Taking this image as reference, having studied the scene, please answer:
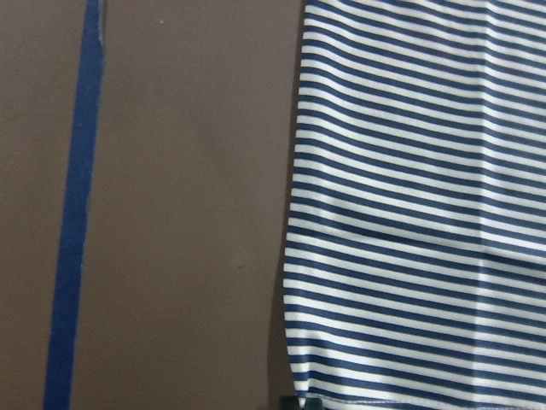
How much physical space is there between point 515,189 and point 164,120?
0.164 meters

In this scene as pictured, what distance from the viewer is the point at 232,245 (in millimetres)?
169

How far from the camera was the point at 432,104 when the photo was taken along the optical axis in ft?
0.613

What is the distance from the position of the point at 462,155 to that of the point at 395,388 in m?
0.108

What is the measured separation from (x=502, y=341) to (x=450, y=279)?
0.118 feet

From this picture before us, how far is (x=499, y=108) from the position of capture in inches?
7.47

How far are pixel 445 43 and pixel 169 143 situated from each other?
0.140 m

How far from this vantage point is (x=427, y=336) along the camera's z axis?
17.3 cm

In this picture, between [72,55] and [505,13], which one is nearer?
[72,55]

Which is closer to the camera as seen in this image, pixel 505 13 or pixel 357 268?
pixel 357 268

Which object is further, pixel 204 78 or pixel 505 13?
pixel 505 13

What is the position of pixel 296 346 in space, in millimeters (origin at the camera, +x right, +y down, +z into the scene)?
(10, 58, 165)

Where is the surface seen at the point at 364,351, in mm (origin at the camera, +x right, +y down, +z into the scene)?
(39, 62, 170)

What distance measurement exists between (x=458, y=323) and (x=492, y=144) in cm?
8.4

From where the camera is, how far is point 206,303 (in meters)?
0.166

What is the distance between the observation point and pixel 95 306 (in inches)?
6.37

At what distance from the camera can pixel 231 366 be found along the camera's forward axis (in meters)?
0.165

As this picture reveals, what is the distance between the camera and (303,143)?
17.6cm

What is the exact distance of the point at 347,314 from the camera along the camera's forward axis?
0.560 ft

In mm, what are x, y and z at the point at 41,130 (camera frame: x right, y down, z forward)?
(-97, -32, 166)

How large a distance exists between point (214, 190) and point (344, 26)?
3.86 inches
